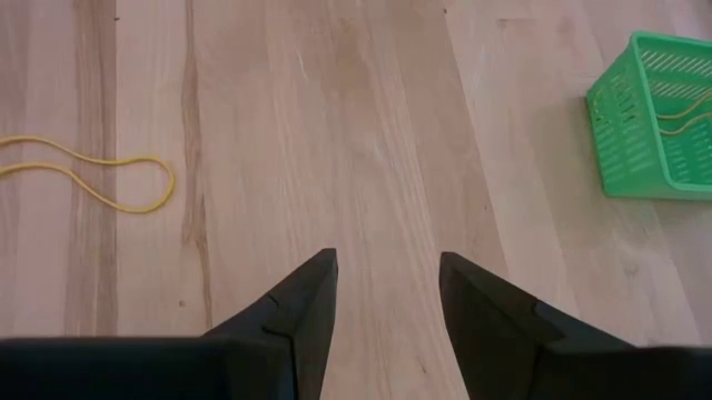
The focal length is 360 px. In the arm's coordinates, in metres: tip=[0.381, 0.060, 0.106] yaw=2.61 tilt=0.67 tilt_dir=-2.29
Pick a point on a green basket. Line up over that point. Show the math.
Green basket: pixel (653, 165)
Going straight down, the gripper lands at: (348, 286)
Offset right in the picture ≈ 0.187 m
Offset up in the picture ≈ 0.074 m
Picture right, in the arm's axes = (cos(yaw), sin(yaw)) = (cos(2.61), sin(2.61)) = (-0.862, 0.507)
Picture up, in the arm's axes = (-sin(yaw), cos(yaw)) = (-0.507, -0.862)
Move = offset right × picture right + offset up × picture up = 0.187 × (-0.862, 0.507) + 0.074 × (-0.507, -0.862) = (-0.199, 0.031) m
Goal = tip + move = (0.381, 0.060) + (-0.199, 0.031) = (0.182, 0.091) m
Length of the move = √((-0.199)² + 0.031²) = 0.201 m
Already lined up (within 0.02 m)? 0.201 ≥ 0.02, so no
